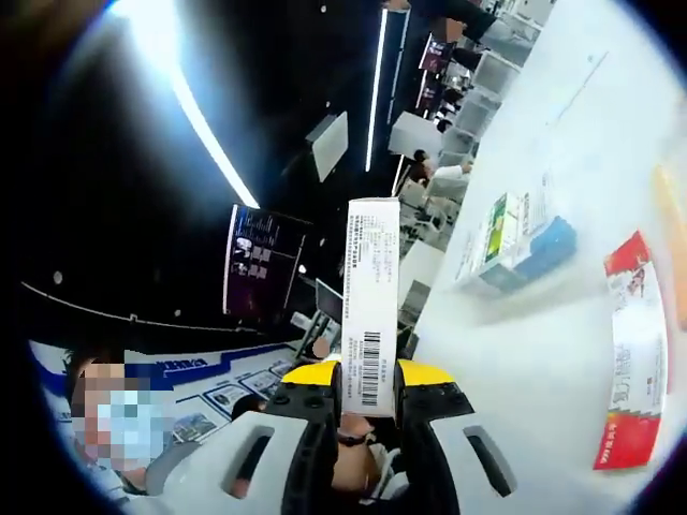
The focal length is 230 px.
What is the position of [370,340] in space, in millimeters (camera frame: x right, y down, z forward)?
(2, 39, 108)

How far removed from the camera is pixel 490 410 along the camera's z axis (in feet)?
0.58

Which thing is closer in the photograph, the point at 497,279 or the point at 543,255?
the point at 543,255

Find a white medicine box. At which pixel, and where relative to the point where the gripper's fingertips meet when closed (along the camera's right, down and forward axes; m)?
[371,311], offset (-0.009, -0.030, -0.016)

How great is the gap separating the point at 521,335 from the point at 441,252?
204.5 centimetres

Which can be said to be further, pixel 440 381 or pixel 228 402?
pixel 228 402

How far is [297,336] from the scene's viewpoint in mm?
4924

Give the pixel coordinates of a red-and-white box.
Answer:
[628,349]

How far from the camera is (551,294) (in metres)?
0.18

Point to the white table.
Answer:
(558,354)

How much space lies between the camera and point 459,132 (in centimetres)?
231.6

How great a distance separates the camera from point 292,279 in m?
0.98

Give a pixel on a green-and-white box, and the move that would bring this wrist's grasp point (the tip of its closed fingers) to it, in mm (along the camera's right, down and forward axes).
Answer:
[497,227], offset (163, -100, 138)

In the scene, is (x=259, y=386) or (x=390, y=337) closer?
(x=390, y=337)

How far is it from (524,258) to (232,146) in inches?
99.91

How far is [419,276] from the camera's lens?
2.09 meters

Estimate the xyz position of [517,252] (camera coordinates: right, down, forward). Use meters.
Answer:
(0.175, -0.010, 0.222)

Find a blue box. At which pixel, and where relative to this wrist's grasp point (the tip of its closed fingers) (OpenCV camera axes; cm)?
[542, 247], offset (16.5, -7.0, 5.1)

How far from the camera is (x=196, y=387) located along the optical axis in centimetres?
137.4

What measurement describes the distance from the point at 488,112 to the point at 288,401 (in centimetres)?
282.9

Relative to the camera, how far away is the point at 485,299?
1.058ft

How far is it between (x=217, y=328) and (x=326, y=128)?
131.52 inches
